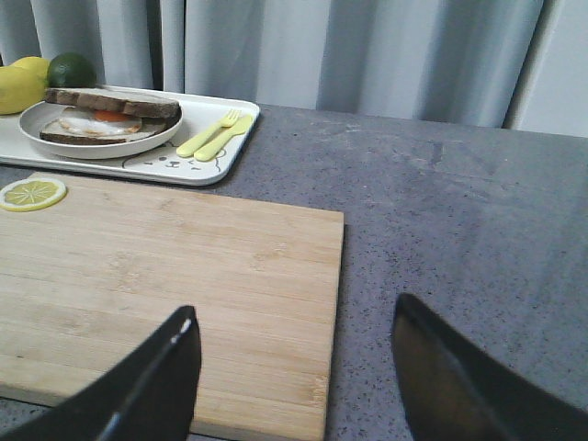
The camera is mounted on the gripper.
> gripper has to go right for the cutting board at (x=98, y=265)?
No
> gripper has to go right for the lemon at (x=33, y=193)?
No
